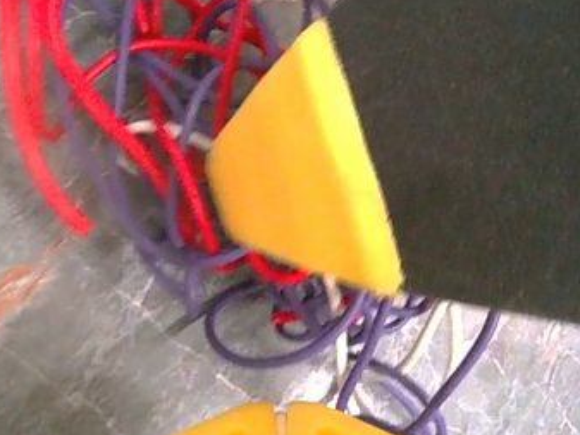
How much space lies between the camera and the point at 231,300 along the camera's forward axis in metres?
0.130

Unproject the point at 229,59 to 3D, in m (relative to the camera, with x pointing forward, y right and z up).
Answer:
(0.121, -0.011, 0.029)

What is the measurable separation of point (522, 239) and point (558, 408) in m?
0.112

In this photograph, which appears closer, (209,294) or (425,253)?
(425,253)

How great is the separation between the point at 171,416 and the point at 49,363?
24 mm

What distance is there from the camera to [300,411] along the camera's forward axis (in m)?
0.089

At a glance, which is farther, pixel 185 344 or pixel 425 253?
pixel 185 344

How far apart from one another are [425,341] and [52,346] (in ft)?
0.266

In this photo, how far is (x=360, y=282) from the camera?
8.7 centimetres

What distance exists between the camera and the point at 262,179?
0.098 m

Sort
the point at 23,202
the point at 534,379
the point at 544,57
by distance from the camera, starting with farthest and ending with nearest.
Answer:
the point at 534,379 → the point at 23,202 → the point at 544,57

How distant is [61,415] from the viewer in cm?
11.2

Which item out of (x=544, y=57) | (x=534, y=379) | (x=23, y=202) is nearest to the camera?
(x=544, y=57)

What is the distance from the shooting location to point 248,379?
13.0 cm

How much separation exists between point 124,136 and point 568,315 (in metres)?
0.072

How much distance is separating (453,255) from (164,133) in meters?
0.060

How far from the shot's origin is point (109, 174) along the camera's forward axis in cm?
12.3

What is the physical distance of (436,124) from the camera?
77 millimetres

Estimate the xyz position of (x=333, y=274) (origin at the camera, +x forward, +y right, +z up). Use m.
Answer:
(0.091, 0.006, -0.007)

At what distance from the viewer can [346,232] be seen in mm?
86

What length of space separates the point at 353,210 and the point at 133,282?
54 millimetres

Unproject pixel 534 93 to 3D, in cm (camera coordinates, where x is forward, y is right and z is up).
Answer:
(7.1, 2.6, 1.3)
